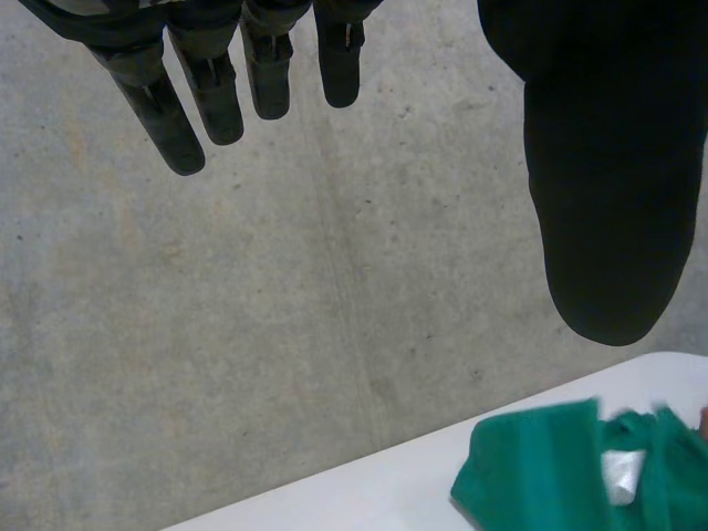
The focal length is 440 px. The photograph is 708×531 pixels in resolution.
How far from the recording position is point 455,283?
2.622 ft

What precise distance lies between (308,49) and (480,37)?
340mm

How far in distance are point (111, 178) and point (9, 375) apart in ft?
1.024

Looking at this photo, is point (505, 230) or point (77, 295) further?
point (505, 230)

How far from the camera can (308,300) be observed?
2.374 feet

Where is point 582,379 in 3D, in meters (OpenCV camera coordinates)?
(0.453, 0.221, 0.860)

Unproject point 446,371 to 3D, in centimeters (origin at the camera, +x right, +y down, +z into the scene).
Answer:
(16.6, 18.6, 79.1)

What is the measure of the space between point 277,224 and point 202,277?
0.144 m

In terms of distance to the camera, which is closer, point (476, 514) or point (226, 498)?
point (476, 514)

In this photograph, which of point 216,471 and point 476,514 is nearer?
point 476,514

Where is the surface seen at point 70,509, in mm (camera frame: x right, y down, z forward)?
(-412, 348, 623)

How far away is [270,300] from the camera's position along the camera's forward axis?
706 mm

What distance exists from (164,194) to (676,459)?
721mm

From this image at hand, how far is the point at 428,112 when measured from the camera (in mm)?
790

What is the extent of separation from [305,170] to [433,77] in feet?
0.987

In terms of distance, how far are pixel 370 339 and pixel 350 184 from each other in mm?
269

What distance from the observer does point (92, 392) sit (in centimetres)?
63.2

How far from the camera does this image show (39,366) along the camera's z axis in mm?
614

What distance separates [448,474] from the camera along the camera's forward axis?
0.638 m

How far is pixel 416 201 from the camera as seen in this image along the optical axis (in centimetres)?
78.1

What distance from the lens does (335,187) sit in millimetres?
739
